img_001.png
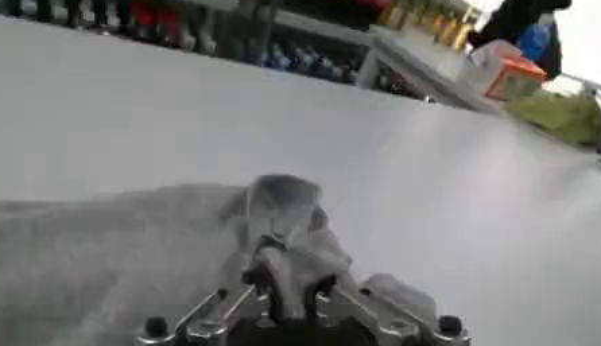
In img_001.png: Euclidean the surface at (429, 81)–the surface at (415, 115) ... 535 mm
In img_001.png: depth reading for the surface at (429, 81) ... 1205 mm
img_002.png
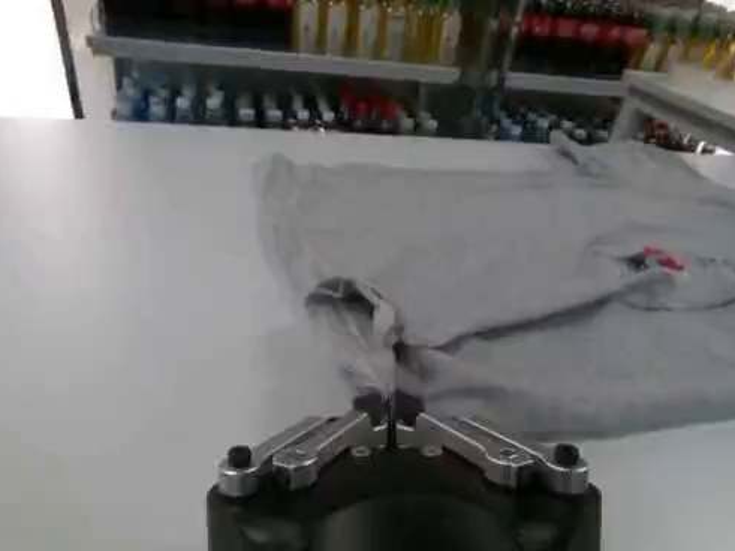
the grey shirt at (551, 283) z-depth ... 339 mm
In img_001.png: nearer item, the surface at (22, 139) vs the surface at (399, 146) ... the surface at (22, 139)
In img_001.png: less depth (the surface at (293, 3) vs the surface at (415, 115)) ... the surface at (415, 115)
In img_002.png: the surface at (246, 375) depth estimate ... 249 mm
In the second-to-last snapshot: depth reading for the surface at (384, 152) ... 536 mm
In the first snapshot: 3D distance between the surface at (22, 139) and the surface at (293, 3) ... 1245 mm
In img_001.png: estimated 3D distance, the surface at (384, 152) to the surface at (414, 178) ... 52 mm
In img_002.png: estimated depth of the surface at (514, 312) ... 307 mm
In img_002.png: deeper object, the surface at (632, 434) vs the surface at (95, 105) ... the surface at (95, 105)
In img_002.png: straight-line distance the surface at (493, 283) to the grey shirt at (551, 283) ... 40 mm
